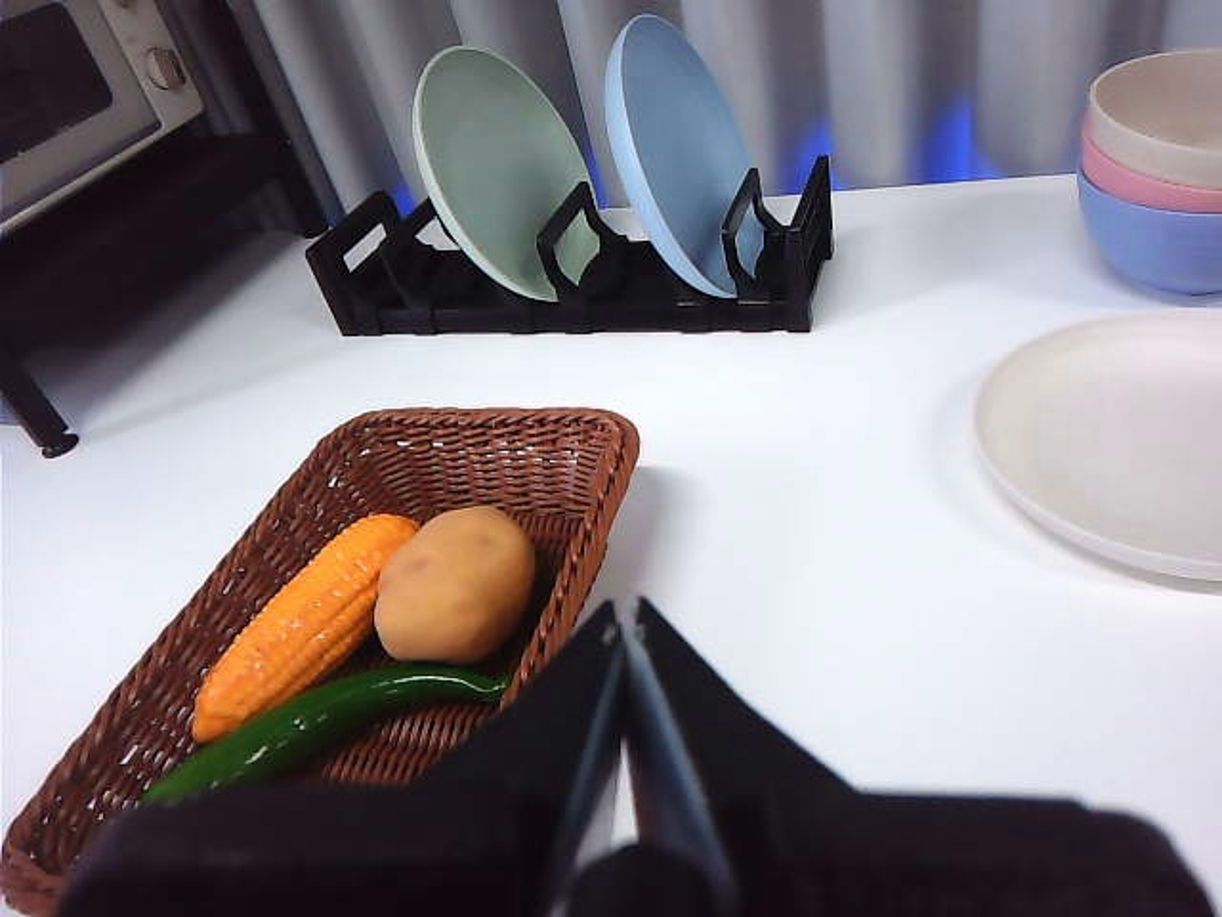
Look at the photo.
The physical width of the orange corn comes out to 1.7 inches.
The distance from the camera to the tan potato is 15.0 inches.
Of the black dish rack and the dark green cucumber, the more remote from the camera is the black dish rack.
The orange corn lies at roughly 15.6 inches from the camera.
